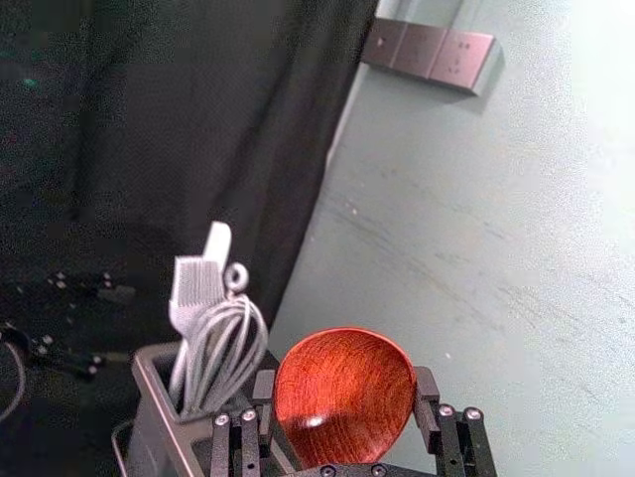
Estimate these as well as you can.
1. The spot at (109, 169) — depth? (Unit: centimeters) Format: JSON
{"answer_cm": 74.8}
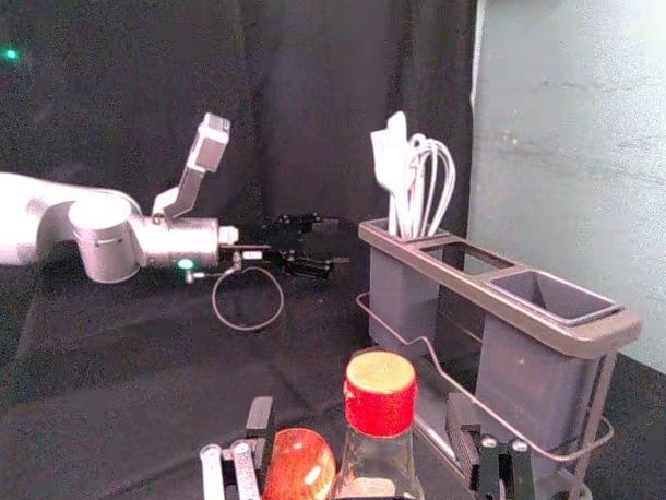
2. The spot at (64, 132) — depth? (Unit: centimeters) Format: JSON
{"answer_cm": 79.2}
